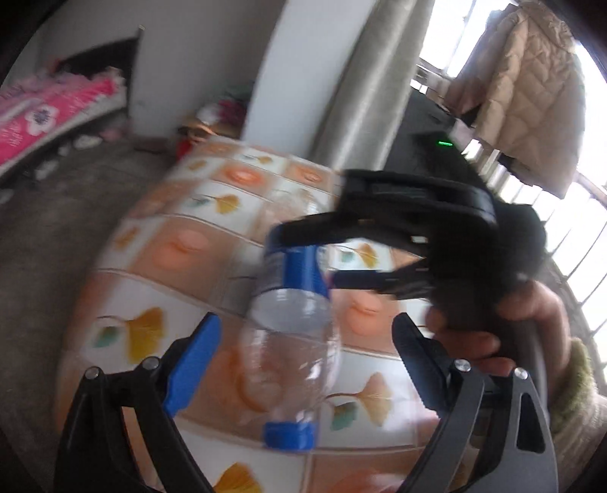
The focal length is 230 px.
> Depth of point [214, 227] from the viewer (cm)? No need to be exact. Digits only.
24
> Depth estimate for point [286, 194], please. Answer in cm. No need to be exact. Digits only.
35
> How far back from the lens is point [203, 428] (cm)? No need to be exact. Digits only.
11
> Which is nearer in depth, point [149, 157] or point [369, 167]?
point [369, 167]
> Which object, point [182, 416] or point [264, 104], has more distance to the camera?
point [264, 104]
> Give an estimate of the distance between point [286, 194] and point [214, 227]. Answer in cm. No need to be exact. Digits only.
14
> how far point [149, 157] from point [182, 416]
Answer in cm. No need to be exact. Digits only.
166
